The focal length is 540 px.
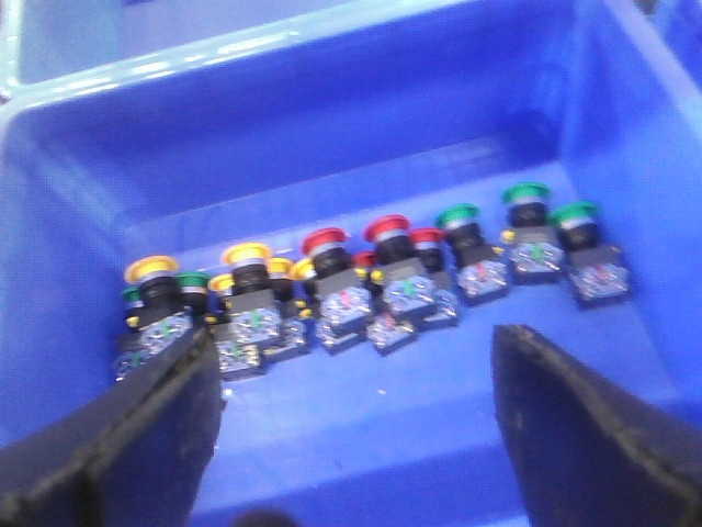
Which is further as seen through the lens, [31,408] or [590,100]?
[590,100]

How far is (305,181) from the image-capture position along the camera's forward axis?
0.498 metres

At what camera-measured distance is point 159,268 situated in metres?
0.412

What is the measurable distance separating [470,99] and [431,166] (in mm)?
70

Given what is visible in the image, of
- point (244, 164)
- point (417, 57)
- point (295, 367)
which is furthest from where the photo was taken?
point (244, 164)

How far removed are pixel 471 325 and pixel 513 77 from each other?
0.658 feet

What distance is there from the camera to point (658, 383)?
0.379 meters

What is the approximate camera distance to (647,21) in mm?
330

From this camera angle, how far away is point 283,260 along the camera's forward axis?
0.435 meters

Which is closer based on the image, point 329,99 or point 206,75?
point 206,75

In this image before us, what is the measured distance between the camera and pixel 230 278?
0.429 m

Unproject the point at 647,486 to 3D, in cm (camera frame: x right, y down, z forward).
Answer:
(3.6, 3.0, 6.5)

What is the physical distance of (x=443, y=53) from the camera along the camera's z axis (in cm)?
39.7

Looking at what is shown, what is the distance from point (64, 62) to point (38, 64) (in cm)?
4.3

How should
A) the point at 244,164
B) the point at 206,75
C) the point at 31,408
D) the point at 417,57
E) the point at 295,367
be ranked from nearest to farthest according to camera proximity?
the point at 31,408 → the point at 206,75 → the point at 417,57 → the point at 295,367 → the point at 244,164

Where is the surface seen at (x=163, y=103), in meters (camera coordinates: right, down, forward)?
(-0.133, -0.096, 0.384)

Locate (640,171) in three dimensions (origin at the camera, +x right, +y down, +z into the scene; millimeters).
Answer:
(188, -44, 354)

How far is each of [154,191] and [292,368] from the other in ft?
0.637

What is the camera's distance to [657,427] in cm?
7.1

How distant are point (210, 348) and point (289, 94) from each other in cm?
32.1

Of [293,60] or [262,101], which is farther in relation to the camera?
[262,101]

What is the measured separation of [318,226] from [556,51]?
23.6cm

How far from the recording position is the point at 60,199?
40.6 centimetres
